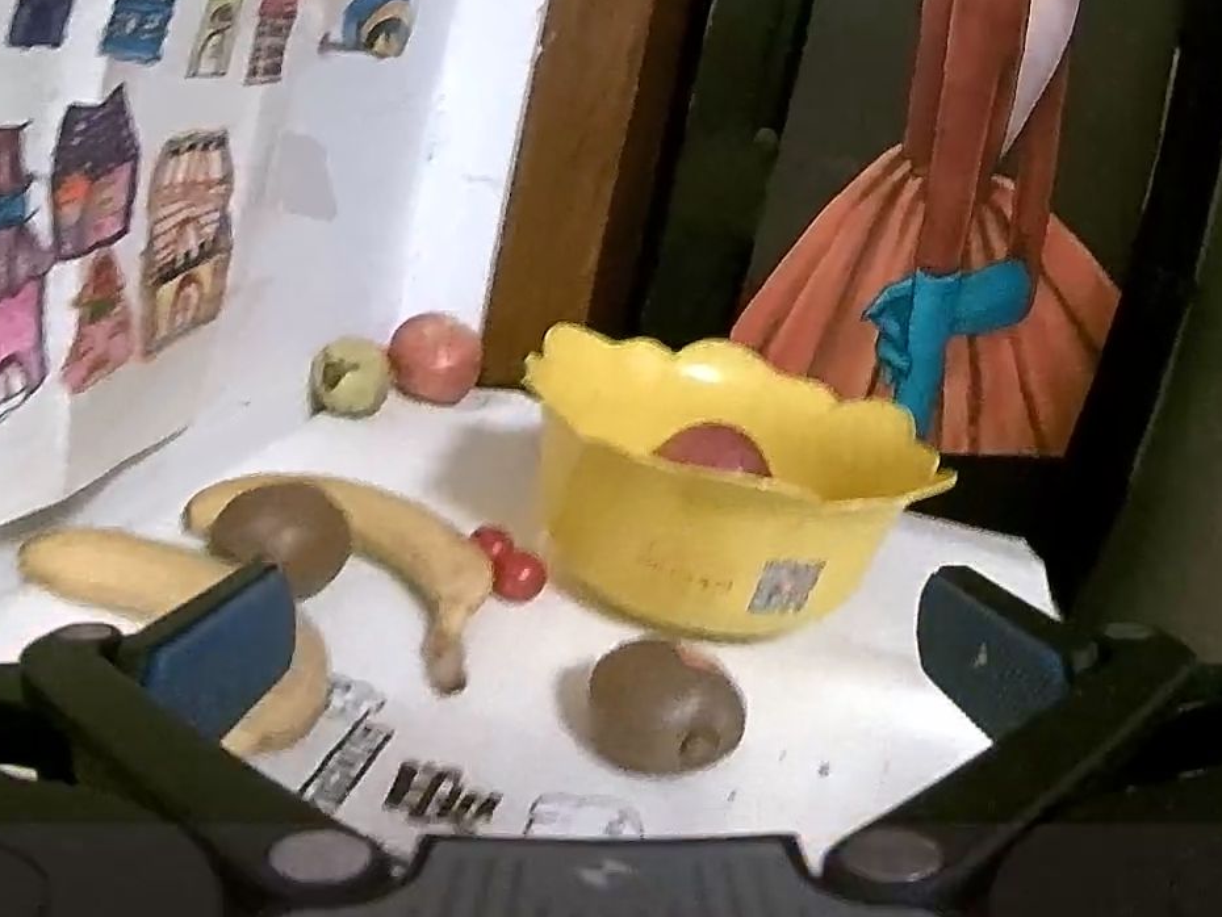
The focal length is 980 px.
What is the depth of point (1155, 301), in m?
1.241
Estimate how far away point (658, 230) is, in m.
0.942
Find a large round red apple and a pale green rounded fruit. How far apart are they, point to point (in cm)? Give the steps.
Large round red apple: at (732, 443), depth ≈ 52.5 cm
Pale green rounded fruit: at (352, 377), depth ≈ 60.9 cm
Offset across the image ≈ 23.2 cm
Depth offset = 60.9 - 52.5 = 8.4 cm
Distance = √(offset across the image² + depth offset²) = √(23.2² + 8.4²) = 24.7 cm
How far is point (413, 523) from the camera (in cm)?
44.4
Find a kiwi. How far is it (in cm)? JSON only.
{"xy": [666, 710], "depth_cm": 33.0}
